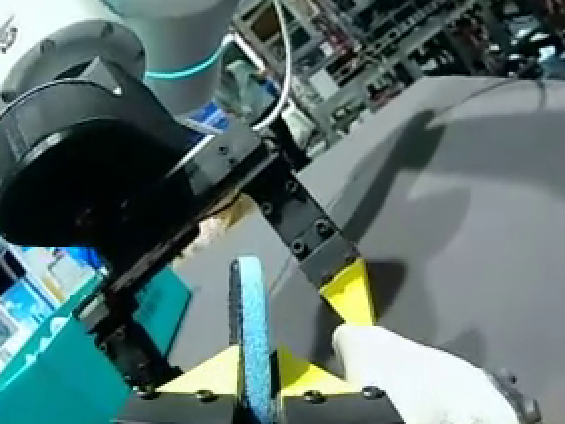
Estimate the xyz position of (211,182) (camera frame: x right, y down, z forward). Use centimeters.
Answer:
(-2.9, -1.2, 17.3)

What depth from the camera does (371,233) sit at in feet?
1.464

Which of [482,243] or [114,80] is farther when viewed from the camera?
[482,243]

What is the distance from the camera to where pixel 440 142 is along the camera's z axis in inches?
19.99

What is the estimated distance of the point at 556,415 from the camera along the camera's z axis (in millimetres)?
147

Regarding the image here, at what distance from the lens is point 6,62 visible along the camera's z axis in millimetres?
174

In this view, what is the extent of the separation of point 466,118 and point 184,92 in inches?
14.28

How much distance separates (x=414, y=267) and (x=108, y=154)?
26.8 centimetres

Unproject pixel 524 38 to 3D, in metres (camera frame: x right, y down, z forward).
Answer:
(1.554, -1.093, 2.214)

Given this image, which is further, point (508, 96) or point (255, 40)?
point (255, 40)

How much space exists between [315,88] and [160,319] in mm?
1971

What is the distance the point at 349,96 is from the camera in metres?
2.234

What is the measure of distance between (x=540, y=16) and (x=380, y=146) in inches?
91.82

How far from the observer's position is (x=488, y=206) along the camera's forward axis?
32.4 centimetres

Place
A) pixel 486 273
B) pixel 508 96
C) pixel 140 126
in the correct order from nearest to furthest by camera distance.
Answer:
pixel 140 126 < pixel 486 273 < pixel 508 96

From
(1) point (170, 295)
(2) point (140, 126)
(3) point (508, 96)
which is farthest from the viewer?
(1) point (170, 295)

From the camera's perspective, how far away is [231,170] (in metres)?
0.171

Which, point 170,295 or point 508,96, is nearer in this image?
point 508,96

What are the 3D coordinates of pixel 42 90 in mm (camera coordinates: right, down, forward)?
(-86, -43, 129)

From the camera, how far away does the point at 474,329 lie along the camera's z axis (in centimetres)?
23.4

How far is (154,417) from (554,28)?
294.2 cm

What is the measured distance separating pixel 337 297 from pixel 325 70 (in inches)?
89.68

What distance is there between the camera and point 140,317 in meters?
0.554
